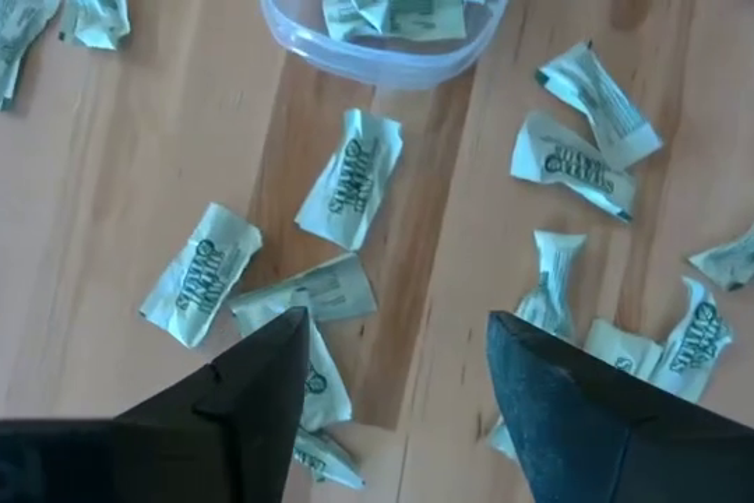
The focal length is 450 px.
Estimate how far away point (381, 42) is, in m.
0.21
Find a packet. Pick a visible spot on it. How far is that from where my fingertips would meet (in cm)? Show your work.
Where the fingertips would meet: at (405, 334), depth ≈ 11.0 cm
Packet: at (182, 305), depth ≈ 20.0 cm
Forward = object depth - fingertip depth = 20.0 - 11.0 = 9.0 cm
Right of the fingertips ≈ -9.1 cm
Down from the fingertips ≈ 0.3 cm
Distance = √(forward² + right² + down²) = √(9.0² + (-9.1)² + 0.3²) = 12.8 cm
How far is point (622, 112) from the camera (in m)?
0.21
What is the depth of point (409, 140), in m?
0.21
